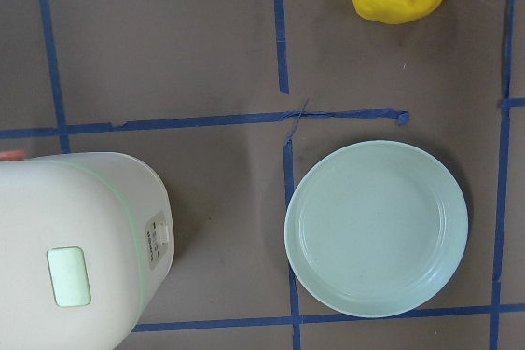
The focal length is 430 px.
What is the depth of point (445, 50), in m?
0.454
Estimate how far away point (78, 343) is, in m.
0.324
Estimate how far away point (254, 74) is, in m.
0.459
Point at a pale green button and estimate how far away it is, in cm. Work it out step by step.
Location: (65, 260)
Edge pixels: (64, 248), (74, 305)
Size in pixels = sqrt((74 - 64)**2 + (305 - 248)**2) = 58 px
Physical size ~ 4.4 cm
Distance = focal length * physical size / size in pixels = 430 * 4.4 / 58 = 32.6 cm
